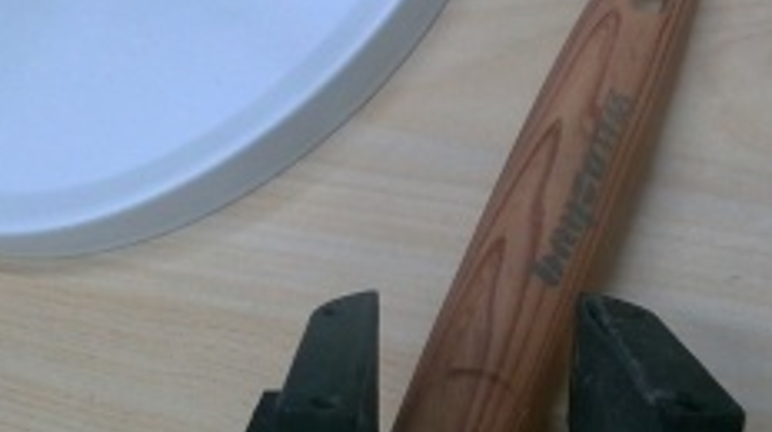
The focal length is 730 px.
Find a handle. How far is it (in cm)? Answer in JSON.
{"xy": [497, 347], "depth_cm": 11.3}
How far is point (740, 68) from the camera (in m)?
0.141
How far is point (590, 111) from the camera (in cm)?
12.6
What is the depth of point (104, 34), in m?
0.190
